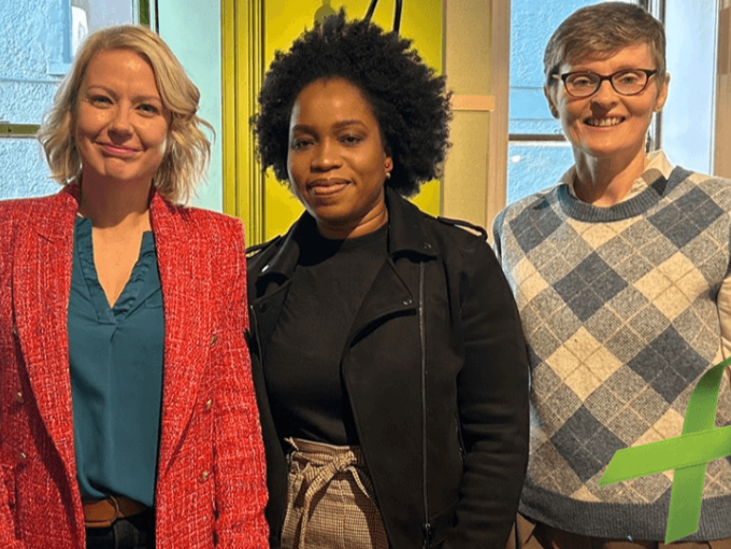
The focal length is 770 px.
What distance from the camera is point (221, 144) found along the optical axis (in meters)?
2.52

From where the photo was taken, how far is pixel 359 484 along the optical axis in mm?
1399

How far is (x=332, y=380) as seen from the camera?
1398mm

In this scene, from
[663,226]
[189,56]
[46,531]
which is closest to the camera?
[46,531]

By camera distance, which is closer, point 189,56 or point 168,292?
point 168,292

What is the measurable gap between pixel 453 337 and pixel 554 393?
27cm

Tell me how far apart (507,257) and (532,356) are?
243 mm

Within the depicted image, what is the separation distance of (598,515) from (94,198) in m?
1.12

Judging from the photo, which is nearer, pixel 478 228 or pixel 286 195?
pixel 478 228

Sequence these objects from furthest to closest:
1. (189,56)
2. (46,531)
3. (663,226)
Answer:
(189,56), (663,226), (46,531)

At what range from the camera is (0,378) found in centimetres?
132

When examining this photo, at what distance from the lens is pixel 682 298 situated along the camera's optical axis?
1488mm

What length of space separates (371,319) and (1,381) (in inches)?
25.3

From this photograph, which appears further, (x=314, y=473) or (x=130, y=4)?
(x=130, y=4)

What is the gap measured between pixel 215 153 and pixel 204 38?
0.37 m

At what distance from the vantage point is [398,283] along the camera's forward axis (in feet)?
4.72

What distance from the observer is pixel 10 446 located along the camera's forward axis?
1.31 m

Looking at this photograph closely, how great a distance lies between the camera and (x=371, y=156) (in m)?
1.46

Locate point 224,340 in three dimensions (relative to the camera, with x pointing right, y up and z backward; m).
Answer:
(-0.26, -0.12, -1.42)

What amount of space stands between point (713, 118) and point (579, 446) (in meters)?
1.96

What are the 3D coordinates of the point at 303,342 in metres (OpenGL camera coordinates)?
(-0.12, -0.13, -1.44)

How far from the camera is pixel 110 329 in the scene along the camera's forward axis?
1312mm

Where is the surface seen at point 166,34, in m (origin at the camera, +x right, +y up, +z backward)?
(-0.64, 0.77, -2.49)
